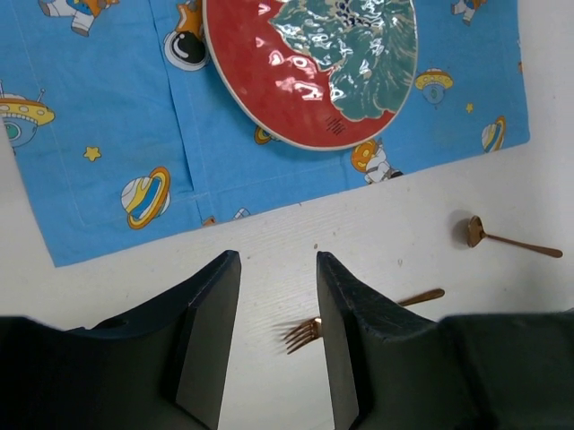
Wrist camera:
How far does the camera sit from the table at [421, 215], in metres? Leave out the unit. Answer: 0.409
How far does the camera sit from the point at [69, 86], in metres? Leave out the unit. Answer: 0.274
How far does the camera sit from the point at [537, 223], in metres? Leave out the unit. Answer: 0.482
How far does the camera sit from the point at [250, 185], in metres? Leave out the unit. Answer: 0.332
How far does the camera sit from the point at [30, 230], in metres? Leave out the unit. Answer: 0.273
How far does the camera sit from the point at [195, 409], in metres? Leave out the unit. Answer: 0.082
